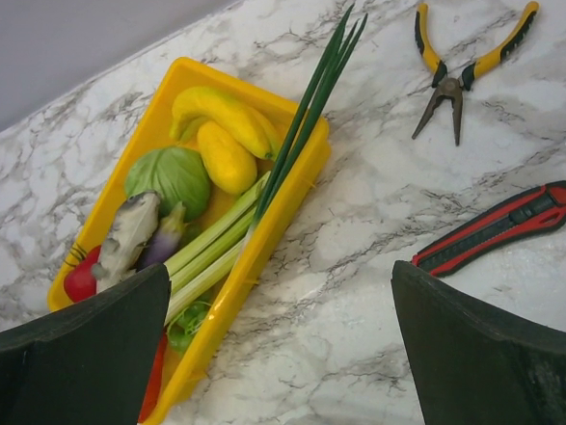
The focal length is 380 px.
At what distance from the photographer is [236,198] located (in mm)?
465

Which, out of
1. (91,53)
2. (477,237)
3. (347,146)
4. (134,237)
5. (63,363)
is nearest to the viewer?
(63,363)

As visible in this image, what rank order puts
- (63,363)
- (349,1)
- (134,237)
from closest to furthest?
(63,363), (134,237), (349,1)

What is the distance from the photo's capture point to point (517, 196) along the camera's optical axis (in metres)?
0.320

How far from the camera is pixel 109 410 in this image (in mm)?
99

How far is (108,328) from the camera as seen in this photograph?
9.9 centimetres

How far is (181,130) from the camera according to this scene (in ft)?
1.589

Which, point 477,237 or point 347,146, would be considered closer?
point 477,237

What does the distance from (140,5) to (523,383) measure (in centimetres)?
63.8

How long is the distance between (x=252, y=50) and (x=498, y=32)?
0.298 meters

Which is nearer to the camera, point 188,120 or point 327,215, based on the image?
point 327,215

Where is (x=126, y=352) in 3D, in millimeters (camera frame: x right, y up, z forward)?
(-45, -41, 109)

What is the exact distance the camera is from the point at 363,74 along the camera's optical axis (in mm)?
431

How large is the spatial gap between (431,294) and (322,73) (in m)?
0.306

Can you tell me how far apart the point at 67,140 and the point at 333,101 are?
19.22 inches

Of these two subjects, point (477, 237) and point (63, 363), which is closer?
point (63, 363)

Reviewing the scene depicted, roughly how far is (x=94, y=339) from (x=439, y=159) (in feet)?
1.165

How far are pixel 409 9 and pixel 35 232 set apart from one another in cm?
66.7

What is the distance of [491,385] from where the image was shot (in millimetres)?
71

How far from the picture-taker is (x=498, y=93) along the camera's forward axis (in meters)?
0.360

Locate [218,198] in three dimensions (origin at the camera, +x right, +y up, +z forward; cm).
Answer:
(-8.0, 1.8, 47.8)

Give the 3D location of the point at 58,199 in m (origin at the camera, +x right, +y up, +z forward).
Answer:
(-0.378, 0.021, 0.644)

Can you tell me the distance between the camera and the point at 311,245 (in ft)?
1.363
